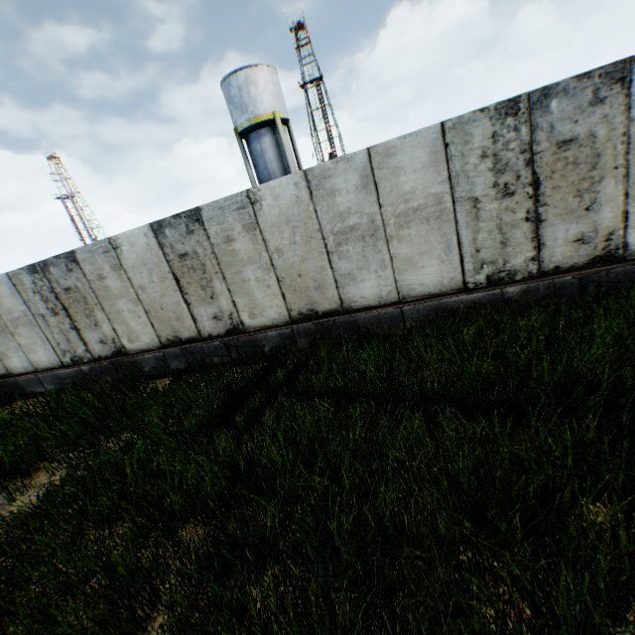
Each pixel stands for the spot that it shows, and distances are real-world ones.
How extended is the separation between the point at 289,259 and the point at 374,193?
210 cm

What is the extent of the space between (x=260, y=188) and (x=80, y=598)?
20.4ft

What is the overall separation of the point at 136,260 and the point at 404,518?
753 cm

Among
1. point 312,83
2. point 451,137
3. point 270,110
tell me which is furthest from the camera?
point 312,83

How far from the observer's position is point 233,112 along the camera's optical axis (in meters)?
22.1

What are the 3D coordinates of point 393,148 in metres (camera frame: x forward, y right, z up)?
(5.45, 1.30, 2.90)

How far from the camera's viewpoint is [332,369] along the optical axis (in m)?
5.81

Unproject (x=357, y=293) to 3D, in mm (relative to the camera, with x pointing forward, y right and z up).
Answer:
(6570, 832, 503)

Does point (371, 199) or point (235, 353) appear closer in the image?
point (371, 199)

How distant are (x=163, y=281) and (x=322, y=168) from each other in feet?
14.8

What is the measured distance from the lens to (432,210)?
18.6 feet

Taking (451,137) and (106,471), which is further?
(451,137)

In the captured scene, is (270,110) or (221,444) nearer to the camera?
(221,444)

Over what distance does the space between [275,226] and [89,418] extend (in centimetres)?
544

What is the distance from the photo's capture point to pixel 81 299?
8.27 meters

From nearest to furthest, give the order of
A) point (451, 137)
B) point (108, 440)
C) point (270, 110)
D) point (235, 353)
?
point (451, 137) < point (108, 440) < point (235, 353) < point (270, 110)

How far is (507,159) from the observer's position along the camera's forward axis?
203 inches

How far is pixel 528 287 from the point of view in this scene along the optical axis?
5.78m

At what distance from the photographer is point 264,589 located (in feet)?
8.45

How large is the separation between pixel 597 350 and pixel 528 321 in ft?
3.70

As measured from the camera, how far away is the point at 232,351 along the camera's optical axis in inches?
307

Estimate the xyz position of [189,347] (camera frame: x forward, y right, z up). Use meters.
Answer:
(8.05, -3.26, -0.77)

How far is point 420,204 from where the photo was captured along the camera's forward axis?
5688 millimetres
